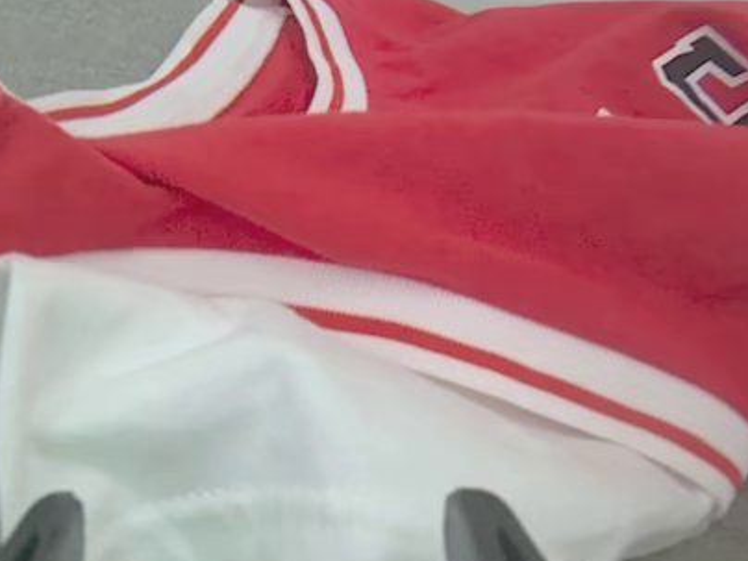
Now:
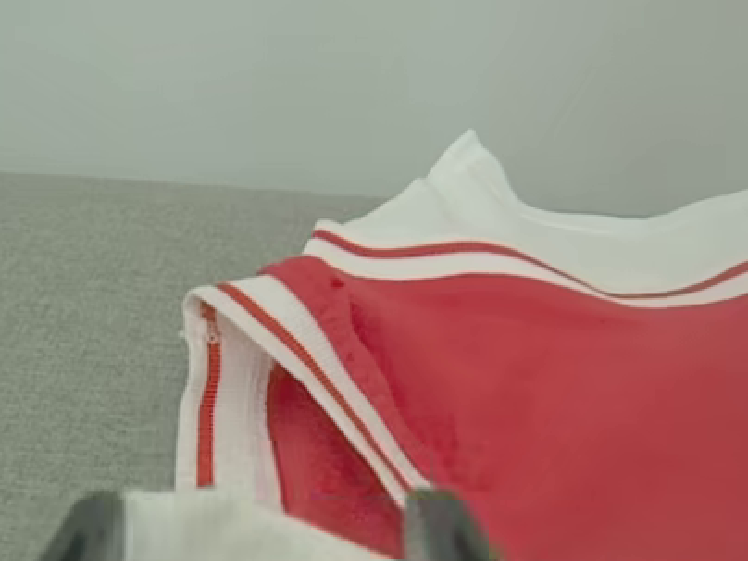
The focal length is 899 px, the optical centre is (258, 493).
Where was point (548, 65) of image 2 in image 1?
out of view
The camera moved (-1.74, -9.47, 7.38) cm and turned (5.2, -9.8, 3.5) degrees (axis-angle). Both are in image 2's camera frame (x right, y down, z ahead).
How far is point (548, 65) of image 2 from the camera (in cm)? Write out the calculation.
Match in image 1: out of view, so can't triangulate
Estimated depth: about 46.3 cm
